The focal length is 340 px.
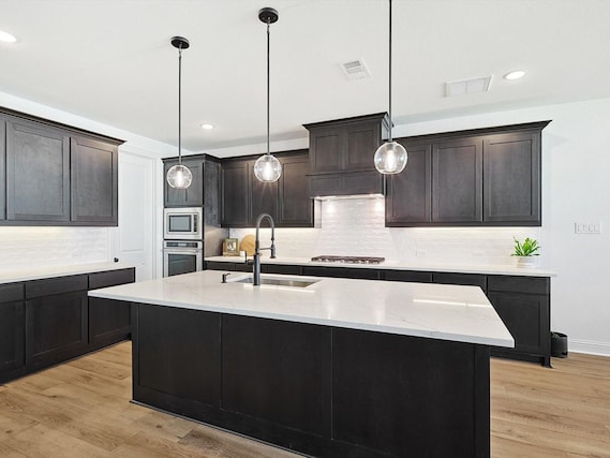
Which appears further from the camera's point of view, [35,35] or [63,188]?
[63,188]

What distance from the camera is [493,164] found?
12.4 ft

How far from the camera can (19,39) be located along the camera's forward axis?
234cm

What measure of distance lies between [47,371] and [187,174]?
234cm

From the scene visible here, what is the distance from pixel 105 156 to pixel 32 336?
2.09 metres

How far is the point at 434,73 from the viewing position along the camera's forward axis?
2986mm

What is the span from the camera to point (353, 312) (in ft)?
5.67

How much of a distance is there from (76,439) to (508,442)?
8.88ft

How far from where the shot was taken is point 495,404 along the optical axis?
2598 mm

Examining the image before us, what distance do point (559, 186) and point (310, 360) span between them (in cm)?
360

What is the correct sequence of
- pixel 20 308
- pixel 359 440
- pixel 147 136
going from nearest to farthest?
pixel 359 440 < pixel 20 308 < pixel 147 136

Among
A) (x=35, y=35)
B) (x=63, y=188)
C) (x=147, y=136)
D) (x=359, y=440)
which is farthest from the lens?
(x=147, y=136)

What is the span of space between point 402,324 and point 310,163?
10.1 feet

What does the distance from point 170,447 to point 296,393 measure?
0.85 metres

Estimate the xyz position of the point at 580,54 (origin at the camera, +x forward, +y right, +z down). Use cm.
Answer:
(268, 212, -135)

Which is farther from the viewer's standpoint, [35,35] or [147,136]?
[147,136]

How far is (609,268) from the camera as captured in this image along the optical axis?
3685 mm

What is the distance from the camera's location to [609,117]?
3.67 meters

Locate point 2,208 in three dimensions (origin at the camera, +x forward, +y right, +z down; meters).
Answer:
(3.02, -2.75, -0.18)

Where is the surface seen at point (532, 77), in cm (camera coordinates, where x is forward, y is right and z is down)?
(309, 203, -135)

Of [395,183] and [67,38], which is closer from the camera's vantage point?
[67,38]

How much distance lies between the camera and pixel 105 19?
7.08 ft

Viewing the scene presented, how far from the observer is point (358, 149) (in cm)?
405
